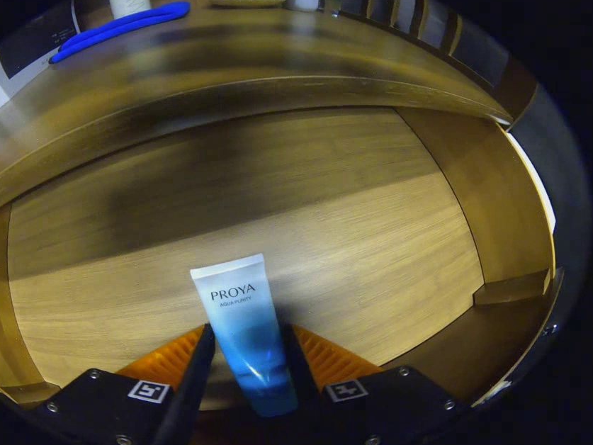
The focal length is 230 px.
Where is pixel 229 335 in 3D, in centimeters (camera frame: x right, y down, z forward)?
(-3.5, 7.4, 11.3)

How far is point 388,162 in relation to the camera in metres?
0.20

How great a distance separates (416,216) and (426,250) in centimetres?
3.4

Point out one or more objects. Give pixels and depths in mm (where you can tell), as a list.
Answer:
- tube [242,326]: 116 mm
- blue strip [120,28]
- open drawer [368,251]: 167 mm

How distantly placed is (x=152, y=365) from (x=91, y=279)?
101 millimetres

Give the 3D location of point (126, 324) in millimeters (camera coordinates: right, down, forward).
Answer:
(-114, 82, 114)

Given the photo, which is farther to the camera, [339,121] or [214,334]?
[339,121]

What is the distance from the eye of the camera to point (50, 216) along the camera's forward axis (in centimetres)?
12.0

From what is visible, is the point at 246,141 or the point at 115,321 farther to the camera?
the point at 246,141

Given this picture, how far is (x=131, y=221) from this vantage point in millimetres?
140

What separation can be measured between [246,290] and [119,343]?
0.11m

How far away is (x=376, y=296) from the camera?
0.517ft

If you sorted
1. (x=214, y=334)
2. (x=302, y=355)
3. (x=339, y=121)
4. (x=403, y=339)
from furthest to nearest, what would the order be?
(x=339, y=121) > (x=403, y=339) > (x=214, y=334) > (x=302, y=355)

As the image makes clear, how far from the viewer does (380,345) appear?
14.8 cm

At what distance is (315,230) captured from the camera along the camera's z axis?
16.4 centimetres

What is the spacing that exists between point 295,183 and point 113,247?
0.490ft

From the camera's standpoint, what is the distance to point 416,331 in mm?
155

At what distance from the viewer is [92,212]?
133mm
